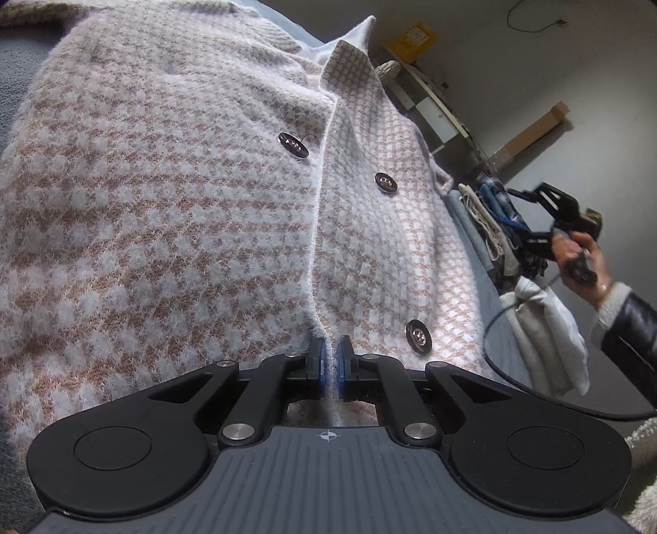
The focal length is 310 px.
What distance separates the fuzzy pink-and-white houndstooth cardigan at column 164, row 205 from the spot at pixel column 154, row 293? I need it in centimetres. No need to be exact.
approximately 4 cm
what is distance of the spot at pixel column 563, row 152 to the camera
I need it in centimetres. No need to be exact.
approximately 133 cm
Which object, the spot at pixel column 394, row 262 or the fuzzy pink-and-white houndstooth cardigan at column 164, row 205, has more distance to the camera?
the spot at pixel column 394, row 262
Of the spot at pixel column 203, row 382 and the spot at pixel column 442, row 90, which has the smaller depth?
the spot at pixel column 203, row 382
Let me know the depth of the spot at pixel column 168, row 492. I need it in centimetres. No need to be exact.
approximately 4 cm
